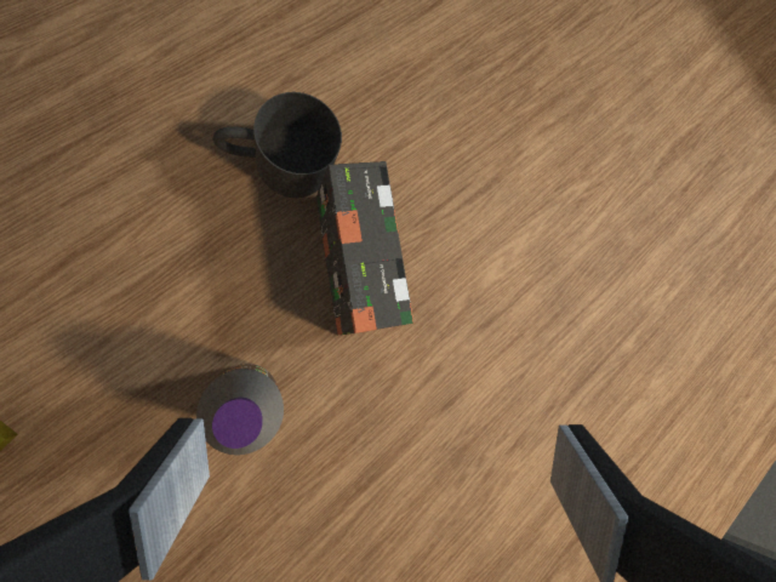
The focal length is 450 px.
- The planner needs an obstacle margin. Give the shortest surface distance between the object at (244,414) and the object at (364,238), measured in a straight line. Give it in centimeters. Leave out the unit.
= 7.8
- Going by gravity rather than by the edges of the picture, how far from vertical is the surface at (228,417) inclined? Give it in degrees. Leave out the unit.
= 90
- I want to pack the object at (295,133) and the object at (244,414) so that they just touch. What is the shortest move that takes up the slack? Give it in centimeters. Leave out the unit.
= 17.8
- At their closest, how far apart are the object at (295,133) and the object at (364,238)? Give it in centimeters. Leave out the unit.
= 0.4
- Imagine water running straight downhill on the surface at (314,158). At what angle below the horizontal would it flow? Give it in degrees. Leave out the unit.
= 0
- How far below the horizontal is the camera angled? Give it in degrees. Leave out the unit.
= 73
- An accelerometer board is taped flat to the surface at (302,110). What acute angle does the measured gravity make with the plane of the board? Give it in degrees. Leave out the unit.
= 1
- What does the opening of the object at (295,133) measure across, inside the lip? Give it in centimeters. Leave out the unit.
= 7.9
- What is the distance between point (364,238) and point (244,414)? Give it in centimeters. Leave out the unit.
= 18.4
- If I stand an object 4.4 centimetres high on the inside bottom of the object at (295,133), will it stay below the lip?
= yes
